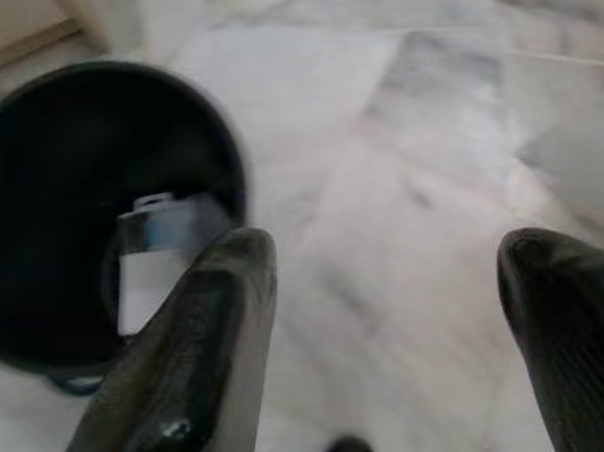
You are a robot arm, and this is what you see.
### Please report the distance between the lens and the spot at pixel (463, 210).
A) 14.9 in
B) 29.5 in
B)

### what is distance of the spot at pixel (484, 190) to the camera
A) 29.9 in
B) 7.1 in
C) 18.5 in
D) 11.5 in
A)

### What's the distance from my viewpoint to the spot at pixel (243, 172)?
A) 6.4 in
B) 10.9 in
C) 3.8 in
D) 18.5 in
D)

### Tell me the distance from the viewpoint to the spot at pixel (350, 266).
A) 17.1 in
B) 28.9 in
B)

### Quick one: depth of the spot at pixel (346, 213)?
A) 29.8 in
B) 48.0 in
A)

